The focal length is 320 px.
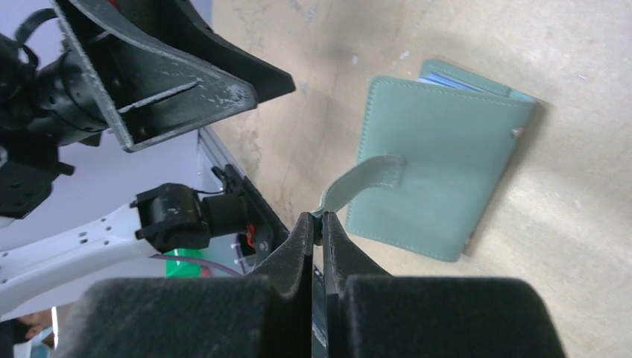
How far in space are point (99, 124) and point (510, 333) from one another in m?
0.281

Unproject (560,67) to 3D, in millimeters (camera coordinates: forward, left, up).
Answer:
(150, -112, 55)

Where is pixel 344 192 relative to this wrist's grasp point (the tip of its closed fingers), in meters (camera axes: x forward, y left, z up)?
(0.003, -0.012, 0.011)

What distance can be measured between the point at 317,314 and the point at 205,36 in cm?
21.8

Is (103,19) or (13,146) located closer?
(103,19)

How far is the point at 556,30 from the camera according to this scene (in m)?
0.149

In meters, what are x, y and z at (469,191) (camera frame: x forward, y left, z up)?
(0.182, -0.083, -0.004)

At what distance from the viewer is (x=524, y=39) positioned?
0.161m

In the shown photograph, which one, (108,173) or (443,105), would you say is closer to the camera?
(443,105)

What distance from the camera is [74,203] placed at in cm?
64.4

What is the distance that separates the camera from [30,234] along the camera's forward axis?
0.624 metres

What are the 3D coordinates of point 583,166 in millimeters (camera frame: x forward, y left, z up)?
(148, -121, 8)

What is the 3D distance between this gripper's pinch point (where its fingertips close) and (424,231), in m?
0.084

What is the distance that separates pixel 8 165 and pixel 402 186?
28.1cm

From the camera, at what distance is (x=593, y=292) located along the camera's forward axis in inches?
5.96

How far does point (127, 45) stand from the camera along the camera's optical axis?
18.0cm

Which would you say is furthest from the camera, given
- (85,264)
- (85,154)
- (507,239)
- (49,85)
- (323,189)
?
(85,154)

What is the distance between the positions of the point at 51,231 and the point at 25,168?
1.713ft

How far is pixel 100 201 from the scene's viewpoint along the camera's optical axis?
67.2 centimetres

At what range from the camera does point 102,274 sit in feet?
1.930

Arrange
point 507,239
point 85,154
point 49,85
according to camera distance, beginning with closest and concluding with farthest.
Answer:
point 507,239 → point 49,85 → point 85,154

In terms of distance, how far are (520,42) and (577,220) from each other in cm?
9.3

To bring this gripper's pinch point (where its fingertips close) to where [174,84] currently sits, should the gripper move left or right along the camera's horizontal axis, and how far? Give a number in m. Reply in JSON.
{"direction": "left", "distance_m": 0.083}

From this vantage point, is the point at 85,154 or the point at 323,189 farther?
the point at 85,154

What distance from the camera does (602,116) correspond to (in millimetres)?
140

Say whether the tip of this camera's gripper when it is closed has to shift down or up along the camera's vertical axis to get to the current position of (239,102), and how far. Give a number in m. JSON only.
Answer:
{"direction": "up", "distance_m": 0.061}

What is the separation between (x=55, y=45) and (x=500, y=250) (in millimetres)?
666
